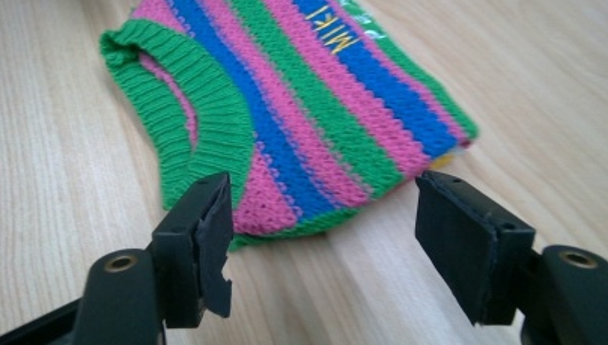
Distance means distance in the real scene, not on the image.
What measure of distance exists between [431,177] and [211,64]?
118 mm

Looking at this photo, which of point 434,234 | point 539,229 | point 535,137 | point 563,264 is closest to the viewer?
point 563,264

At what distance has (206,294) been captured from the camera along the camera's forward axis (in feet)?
0.242

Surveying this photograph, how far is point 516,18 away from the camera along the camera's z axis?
0.733ft

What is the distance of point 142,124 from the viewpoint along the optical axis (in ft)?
0.509

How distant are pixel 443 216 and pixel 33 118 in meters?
0.182

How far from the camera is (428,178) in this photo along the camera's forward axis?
95 mm

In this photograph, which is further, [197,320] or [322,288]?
[322,288]

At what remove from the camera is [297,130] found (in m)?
0.143

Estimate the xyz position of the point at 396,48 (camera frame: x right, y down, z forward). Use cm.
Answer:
(4.5, -6.0, 15.8)

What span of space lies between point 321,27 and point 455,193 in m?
0.117

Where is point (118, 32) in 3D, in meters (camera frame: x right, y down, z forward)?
(-0.092, -0.069, 0.157)

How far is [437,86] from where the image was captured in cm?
14.6

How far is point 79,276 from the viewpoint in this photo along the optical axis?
0.402 feet

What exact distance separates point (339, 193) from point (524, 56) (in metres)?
0.166

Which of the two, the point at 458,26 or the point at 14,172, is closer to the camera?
the point at 14,172

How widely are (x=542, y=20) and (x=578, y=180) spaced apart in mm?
124

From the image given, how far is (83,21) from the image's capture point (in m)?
0.183

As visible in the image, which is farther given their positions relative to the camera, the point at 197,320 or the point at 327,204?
the point at 327,204

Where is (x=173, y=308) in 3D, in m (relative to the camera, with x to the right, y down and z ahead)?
(-0.028, 0.029, 0.069)

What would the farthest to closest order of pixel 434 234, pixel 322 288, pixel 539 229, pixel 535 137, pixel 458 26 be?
1. pixel 458 26
2. pixel 535 137
3. pixel 539 229
4. pixel 322 288
5. pixel 434 234

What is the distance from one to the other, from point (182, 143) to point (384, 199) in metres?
0.094

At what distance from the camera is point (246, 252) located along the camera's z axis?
13.2 centimetres
